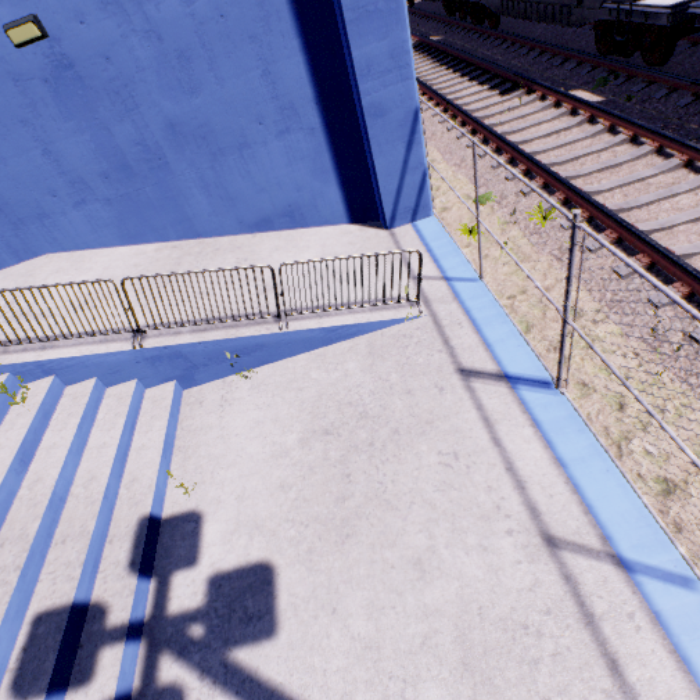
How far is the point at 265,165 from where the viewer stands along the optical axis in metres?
8.49

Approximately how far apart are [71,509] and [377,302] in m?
4.99

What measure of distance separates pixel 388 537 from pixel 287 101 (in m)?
7.24

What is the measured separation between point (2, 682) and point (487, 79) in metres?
17.1

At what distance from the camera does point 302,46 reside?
24.6ft

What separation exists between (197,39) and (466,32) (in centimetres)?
1754

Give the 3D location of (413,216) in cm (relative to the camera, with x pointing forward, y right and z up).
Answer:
(905, 125, 260)

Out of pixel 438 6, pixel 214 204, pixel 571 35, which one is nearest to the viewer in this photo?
pixel 214 204

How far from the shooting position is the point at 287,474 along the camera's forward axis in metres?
5.23

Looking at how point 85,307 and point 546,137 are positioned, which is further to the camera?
point 546,137

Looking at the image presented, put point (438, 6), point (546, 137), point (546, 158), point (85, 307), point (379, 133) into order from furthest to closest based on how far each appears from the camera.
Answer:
point (438, 6), point (546, 137), point (546, 158), point (379, 133), point (85, 307)

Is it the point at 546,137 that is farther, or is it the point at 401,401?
the point at 546,137

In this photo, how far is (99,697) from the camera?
11.9ft

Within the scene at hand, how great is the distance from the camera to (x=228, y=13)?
710 centimetres

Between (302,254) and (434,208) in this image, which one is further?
(434,208)

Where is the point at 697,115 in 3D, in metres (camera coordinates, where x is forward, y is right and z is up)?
(9.32, 6.91, 4.61)

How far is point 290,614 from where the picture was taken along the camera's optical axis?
13.1 ft

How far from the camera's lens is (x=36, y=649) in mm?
3851

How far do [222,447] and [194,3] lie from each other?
6571 millimetres

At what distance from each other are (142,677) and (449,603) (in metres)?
2.94

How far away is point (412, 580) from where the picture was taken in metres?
3.98

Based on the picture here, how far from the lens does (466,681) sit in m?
3.31

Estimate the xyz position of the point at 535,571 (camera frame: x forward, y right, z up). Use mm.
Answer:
(3785, 1625, -1955)
